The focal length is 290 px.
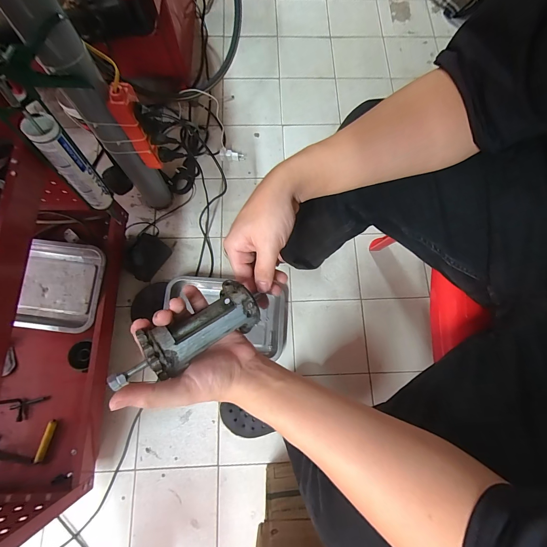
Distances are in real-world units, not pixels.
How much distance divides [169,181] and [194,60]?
485mm

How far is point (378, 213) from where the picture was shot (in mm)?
419

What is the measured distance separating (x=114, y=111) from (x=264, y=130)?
551 millimetres

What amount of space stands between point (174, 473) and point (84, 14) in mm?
1056

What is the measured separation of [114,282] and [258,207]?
0.619 m

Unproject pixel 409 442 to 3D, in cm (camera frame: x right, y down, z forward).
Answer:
(10.8, 13.5, 23.0)

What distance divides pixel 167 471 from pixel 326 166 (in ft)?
2.601

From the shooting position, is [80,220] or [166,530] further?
[80,220]

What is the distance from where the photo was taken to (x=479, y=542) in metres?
0.184

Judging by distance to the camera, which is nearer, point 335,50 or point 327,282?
point 327,282

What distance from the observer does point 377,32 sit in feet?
3.765

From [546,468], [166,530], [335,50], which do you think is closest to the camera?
[546,468]

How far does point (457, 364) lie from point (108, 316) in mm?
759

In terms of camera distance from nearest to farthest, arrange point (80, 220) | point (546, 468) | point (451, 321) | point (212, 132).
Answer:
point (546, 468) < point (451, 321) < point (80, 220) < point (212, 132)

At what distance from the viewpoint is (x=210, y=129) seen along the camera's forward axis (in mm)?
972

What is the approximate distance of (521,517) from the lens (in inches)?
7.04

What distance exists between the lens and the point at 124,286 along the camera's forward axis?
0.798m

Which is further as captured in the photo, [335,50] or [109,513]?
[335,50]

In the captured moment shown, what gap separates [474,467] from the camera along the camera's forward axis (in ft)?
0.747

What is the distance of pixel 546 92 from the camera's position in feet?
0.743

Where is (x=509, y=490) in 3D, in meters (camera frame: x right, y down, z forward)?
(0.169, 0.155, 0.207)

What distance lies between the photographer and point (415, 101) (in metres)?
0.285

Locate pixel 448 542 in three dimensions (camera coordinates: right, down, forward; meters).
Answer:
(0.116, 0.178, 0.191)
